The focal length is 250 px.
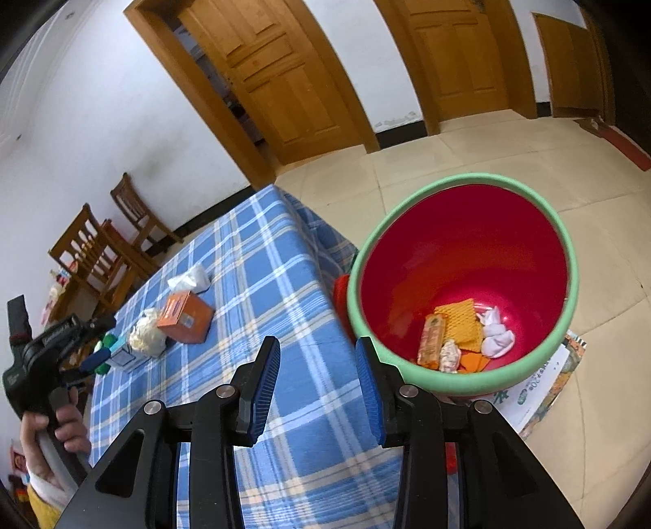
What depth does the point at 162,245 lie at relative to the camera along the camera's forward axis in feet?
7.422

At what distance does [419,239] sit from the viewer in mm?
324

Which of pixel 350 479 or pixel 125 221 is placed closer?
pixel 350 479

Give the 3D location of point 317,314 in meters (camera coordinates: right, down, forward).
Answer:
(-0.002, 0.030, 0.207)

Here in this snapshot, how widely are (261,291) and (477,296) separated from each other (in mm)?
359

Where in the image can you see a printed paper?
(541,386)

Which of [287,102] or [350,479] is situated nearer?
[350,479]

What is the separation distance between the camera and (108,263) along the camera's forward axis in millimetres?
1140

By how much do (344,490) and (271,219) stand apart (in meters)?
0.328

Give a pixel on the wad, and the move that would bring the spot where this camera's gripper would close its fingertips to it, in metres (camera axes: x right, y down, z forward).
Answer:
(144, 336), offset (-0.217, 0.035, 0.120)

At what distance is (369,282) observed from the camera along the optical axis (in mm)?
287

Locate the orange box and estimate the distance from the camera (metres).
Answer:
(185, 317), 0.236 metres

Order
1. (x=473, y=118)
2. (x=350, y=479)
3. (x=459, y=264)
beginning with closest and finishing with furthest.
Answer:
(x=350, y=479), (x=459, y=264), (x=473, y=118)

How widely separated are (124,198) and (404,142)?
2430mm

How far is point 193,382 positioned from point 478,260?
1.371ft

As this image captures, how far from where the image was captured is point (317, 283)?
23.1 centimetres

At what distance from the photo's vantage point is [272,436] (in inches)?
6.12

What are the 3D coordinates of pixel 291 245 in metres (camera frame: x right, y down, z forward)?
(-0.032, -0.038, 0.285)

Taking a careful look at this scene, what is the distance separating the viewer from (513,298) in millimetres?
325

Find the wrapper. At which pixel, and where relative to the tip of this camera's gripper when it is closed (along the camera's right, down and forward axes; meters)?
(188, 278), offset (-0.179, -0.036, 0.180)

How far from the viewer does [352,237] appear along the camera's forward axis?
110.2 centimetres
